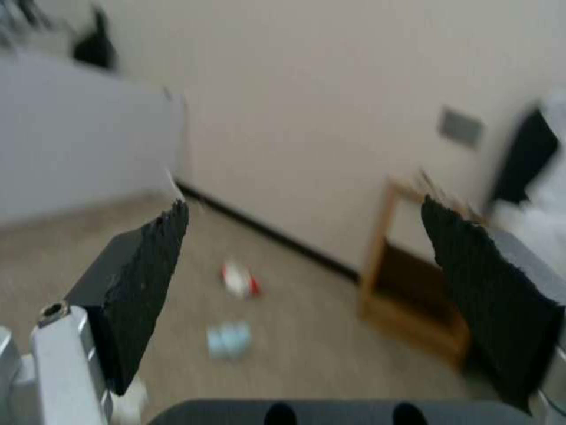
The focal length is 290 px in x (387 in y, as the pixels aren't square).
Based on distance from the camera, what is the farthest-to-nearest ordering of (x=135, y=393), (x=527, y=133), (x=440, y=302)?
(x=440, y=302) > (x=527, y=133) > (x=135, y=393)

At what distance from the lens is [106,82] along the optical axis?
109.3 cm

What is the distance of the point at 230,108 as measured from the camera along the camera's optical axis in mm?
1536

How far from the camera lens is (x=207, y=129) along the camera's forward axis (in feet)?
5.224

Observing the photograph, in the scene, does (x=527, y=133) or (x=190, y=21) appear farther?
(x=190, y=21)

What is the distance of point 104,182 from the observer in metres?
1.193

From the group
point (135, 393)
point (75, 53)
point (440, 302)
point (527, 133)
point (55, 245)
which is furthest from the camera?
point (75, 53)

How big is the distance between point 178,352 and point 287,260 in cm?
76.5

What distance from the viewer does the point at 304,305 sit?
114.0 centimetres

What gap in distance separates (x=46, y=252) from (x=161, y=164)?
71.4cm

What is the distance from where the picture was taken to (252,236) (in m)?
1.511

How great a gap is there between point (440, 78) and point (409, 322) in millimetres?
793

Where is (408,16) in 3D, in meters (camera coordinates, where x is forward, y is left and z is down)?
(1.238, -0.538, -0.641)

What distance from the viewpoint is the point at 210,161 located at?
1.619m

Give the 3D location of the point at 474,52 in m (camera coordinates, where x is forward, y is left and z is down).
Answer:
(1.191, -0.793, -0.505)

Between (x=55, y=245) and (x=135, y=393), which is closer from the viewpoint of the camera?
(x=135, y=393)

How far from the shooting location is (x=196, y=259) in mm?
1142

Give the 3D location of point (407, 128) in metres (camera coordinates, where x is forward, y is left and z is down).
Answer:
(1.311, -0.565, -0.291)

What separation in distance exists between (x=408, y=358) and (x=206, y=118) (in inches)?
51.29

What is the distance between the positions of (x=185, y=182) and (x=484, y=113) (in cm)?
151.3

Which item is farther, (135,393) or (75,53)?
(75,53)

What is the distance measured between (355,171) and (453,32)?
0.589 metres

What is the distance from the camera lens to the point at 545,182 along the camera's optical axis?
1058 millimetres
